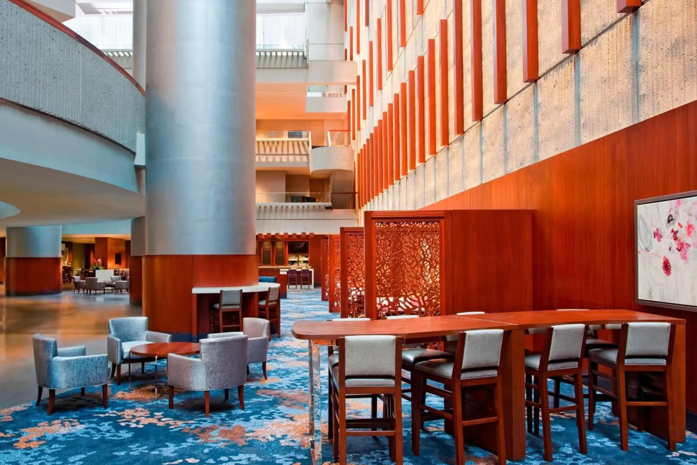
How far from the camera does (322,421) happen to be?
17.7 ft

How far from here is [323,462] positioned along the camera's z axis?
417 cm

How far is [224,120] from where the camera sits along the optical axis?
9.88 m

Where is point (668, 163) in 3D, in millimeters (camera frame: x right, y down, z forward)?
(2777, -596, 5059)

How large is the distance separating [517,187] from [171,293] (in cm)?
585

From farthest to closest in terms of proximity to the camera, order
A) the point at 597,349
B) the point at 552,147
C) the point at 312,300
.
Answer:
the point at 312,300
the point at 552,147
the point at 597,349

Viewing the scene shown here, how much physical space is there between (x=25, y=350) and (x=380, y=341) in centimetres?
757

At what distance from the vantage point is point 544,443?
424 cm

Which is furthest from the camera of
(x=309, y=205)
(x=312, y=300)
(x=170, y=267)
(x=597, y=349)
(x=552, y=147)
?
(x=309, y=205)

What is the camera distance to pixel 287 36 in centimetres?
2810

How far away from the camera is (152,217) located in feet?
32.5

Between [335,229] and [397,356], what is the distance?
2140cm

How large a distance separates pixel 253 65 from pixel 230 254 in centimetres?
353

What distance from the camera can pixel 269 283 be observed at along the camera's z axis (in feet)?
42.4

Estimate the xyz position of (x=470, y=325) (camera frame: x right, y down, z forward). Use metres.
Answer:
(0.92, 0.70, 4.33)

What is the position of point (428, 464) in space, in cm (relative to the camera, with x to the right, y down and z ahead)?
(57, 167, 412)

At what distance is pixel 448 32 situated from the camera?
10.9 metres

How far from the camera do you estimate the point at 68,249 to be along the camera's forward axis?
34.1 metres

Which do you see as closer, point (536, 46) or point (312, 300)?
point (536, 46)

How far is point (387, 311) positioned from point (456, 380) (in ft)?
11.8

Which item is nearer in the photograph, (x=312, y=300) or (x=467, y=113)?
(x=467, y=113)

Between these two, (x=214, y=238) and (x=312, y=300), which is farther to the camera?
(x=312, y=300)

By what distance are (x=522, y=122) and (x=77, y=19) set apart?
25430 mm
